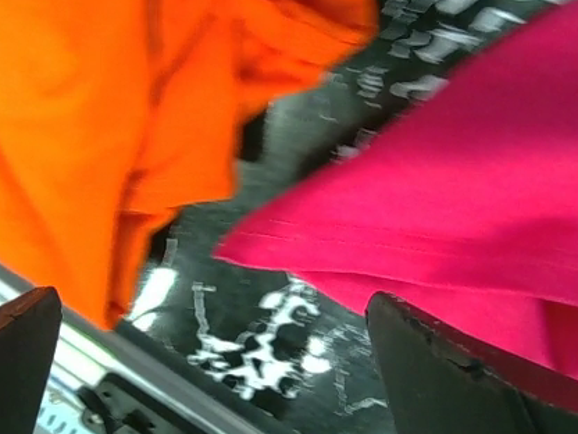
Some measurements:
Input: Please say if the orange t-shirt @ x=59, y=61 is on the left or right of the tool.
A. right B. left
Output: B. left
Input: How far forward, along the gripper's axis, is the soft hot pink cloth t-shirt @ x=503, y=207 from the tips of the jaws?
A. 1.0 in B. 4.6 in C. 2.2 in D. 0.5 in
Output: C. 2.2 in
Input: With respect to the gripper, is the soft hot pink cloth t-shirt @ x=503, y=207 located on the left or on the right?
A. right B. left
Output: A. right
Input: Forward gap along the approach axis between gripper tips and the orange t-shirt @ x=59, y=61?
A. 4.4 in B. 7.5 in
Output: A. 4.4 in
